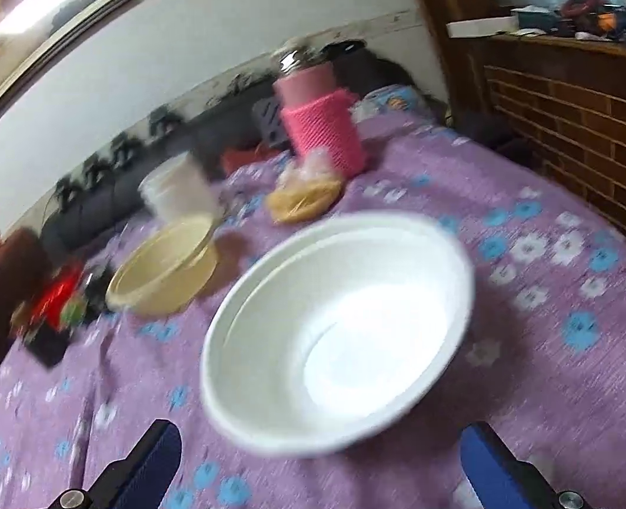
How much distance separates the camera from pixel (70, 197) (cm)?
149 centimeters

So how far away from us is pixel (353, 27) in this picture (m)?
1.44 meters

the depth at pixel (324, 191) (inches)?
16 inches

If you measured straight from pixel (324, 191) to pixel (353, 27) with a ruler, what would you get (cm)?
146 centimeters

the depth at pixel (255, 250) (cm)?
38 centimeters

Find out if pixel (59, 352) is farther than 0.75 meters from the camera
no

